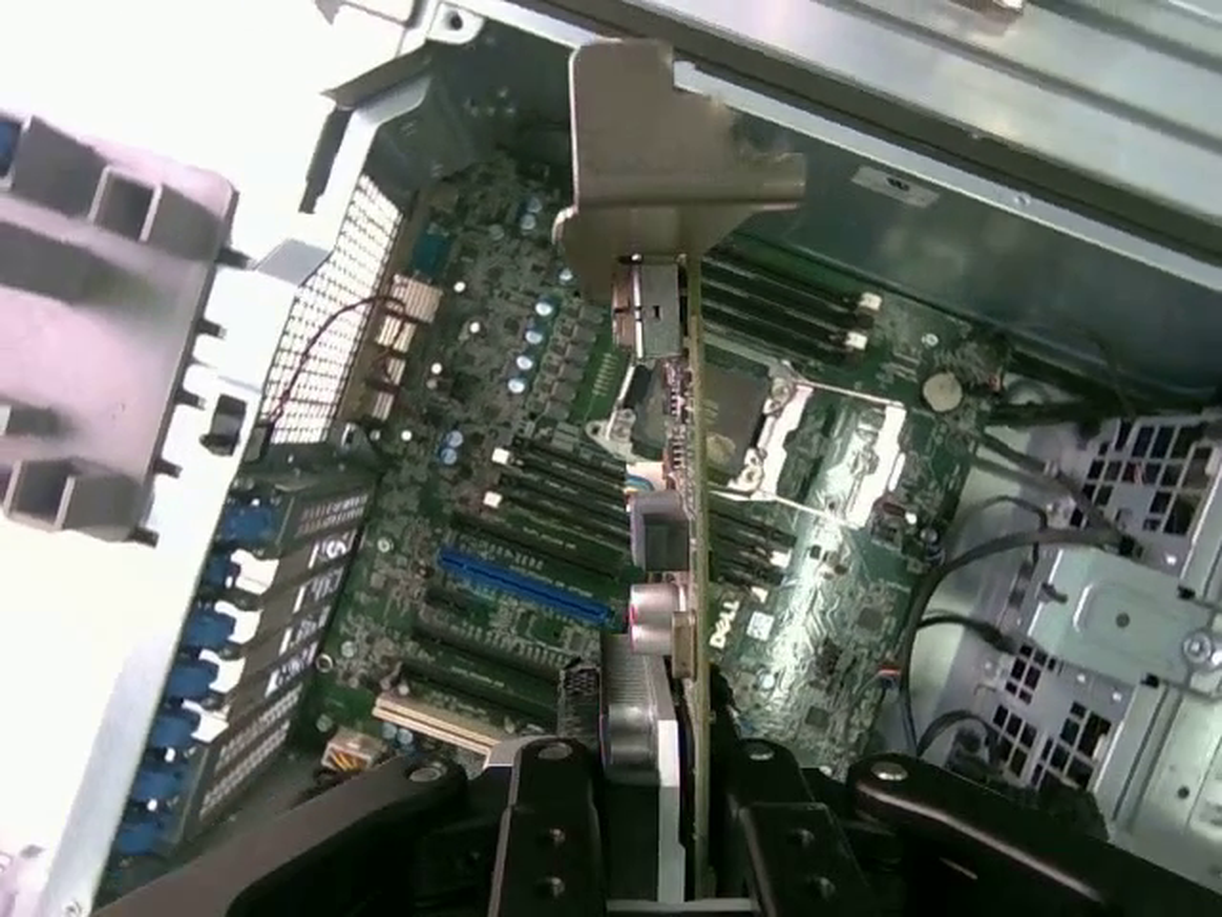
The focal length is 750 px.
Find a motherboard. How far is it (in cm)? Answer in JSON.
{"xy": [846, 396], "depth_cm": 38.2}
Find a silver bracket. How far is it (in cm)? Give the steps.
Location: (669, 180)
Endpoints: (595, 42), (705, 249)
Size in pixels = √((705 − 595)² + (249 − 42)²) = 234 px
Actual size ≈ 3.1 cm
Depth = focal length × actual size ÷ size in pixels = 750 × 3.1 ÷ 234 = 9.9 cm
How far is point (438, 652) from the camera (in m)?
0.391
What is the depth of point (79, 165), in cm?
38.8
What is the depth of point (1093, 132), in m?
0.400
